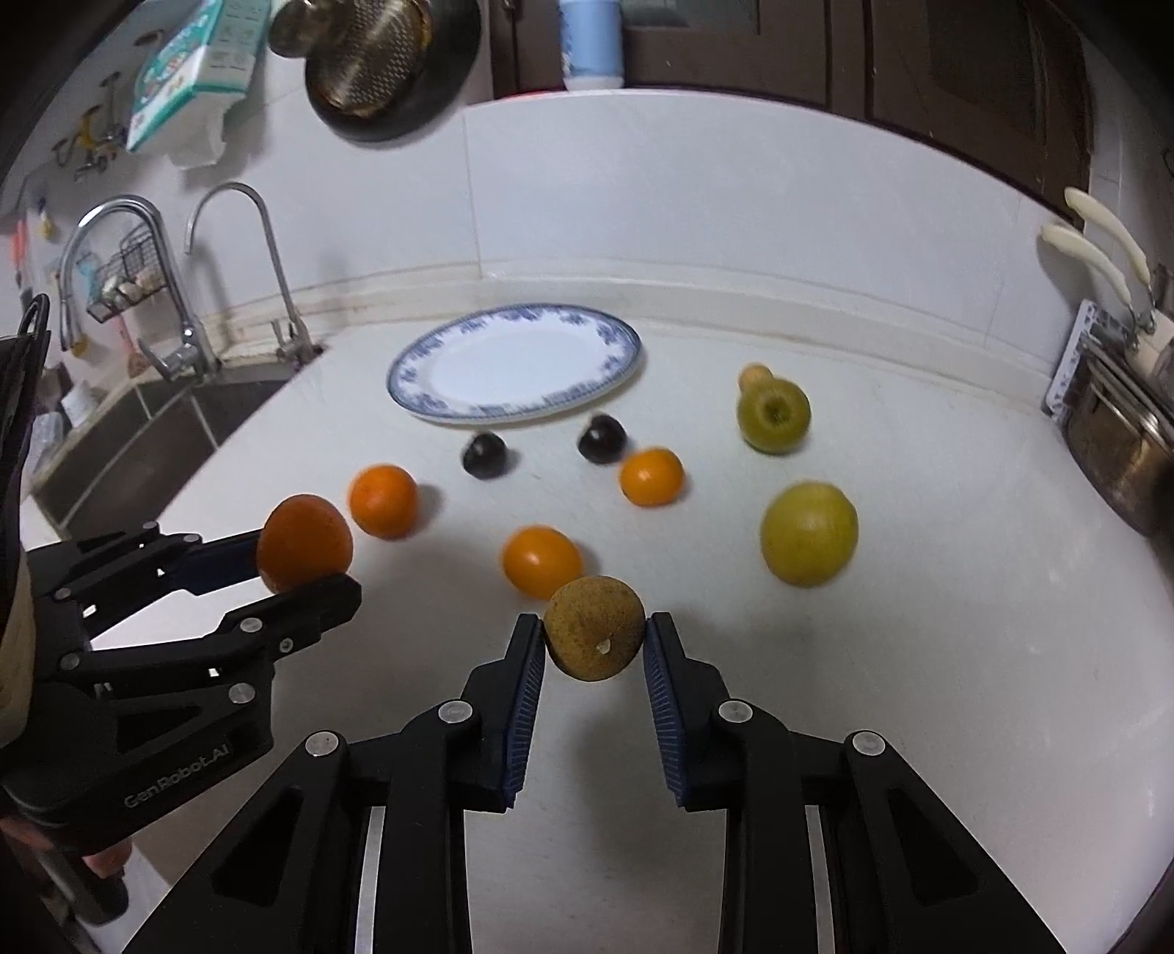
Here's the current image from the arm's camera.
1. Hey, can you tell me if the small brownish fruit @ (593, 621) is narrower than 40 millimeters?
yes
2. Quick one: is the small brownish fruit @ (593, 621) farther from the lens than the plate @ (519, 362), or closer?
closer
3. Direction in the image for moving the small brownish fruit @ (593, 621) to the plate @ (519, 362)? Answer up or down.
up
